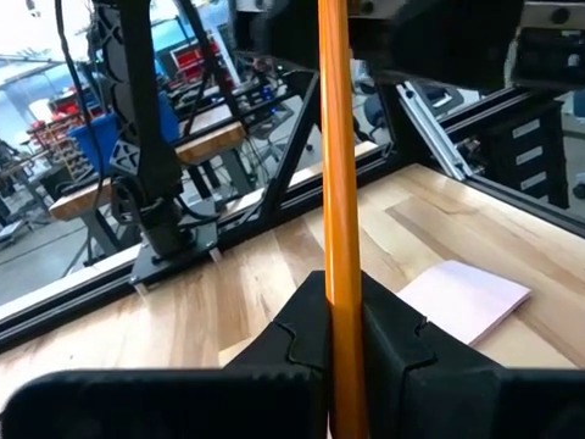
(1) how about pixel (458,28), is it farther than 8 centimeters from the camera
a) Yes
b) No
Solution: a
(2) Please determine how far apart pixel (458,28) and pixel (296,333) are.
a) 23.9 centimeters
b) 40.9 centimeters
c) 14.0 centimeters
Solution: c
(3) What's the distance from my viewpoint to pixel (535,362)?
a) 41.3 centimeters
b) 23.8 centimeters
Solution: b
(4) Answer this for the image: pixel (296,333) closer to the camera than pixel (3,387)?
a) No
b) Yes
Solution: b
